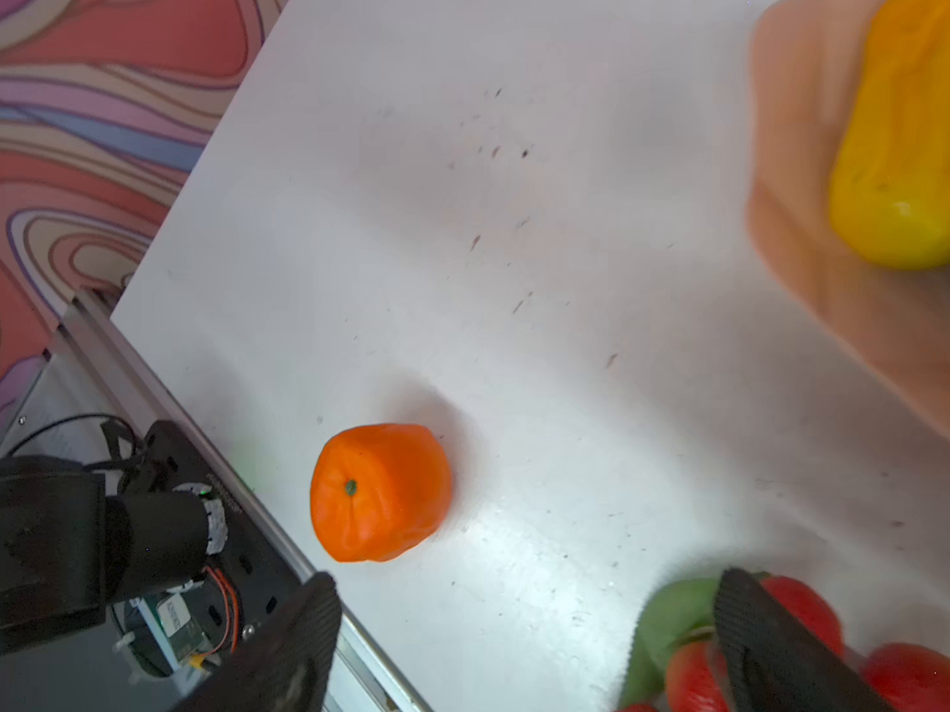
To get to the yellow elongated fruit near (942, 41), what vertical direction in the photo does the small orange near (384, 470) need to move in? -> Up.
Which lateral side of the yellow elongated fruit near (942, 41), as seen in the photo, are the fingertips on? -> Left.
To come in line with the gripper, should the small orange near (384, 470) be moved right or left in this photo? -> Right.
